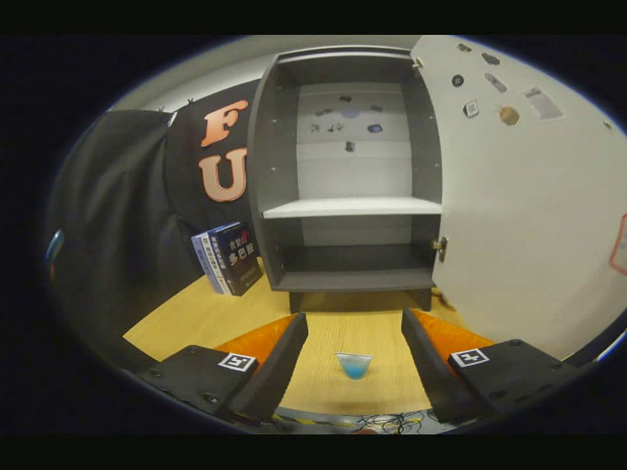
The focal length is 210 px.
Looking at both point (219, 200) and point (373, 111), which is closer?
point (373, 111)

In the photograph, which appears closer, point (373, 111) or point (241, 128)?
point (373, 111)

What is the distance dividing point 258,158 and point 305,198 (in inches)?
12.61

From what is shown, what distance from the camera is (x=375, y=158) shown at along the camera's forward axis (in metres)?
0.66

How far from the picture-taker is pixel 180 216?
1.06 m

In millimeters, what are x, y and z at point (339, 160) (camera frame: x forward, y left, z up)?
(682, -78, 291)

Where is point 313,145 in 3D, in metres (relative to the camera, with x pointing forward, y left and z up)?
(0.679, 0.011, 0.353)

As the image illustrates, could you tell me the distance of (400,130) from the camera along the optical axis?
23.89 inches

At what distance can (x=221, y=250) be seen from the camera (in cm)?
61.7

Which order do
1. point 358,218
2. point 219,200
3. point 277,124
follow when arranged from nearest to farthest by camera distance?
point 277,124
point 358,218
point 219,200

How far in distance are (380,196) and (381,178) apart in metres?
0.07

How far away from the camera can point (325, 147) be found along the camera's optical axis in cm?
67.6

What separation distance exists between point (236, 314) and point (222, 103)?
1138mm

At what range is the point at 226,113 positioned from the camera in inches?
34.29

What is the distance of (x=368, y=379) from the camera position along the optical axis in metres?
0.28

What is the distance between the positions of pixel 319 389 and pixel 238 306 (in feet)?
1.33

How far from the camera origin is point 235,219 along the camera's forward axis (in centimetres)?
102.1

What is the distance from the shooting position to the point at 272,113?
1.537 feet

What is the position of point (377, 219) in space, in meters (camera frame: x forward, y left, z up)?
(0.711, -0.219, 0.062)

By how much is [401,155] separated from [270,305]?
2.277ft

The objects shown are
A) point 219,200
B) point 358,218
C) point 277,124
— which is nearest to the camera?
point 277,124

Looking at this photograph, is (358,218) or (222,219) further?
(222,219)

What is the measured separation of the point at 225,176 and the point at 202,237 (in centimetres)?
48.9
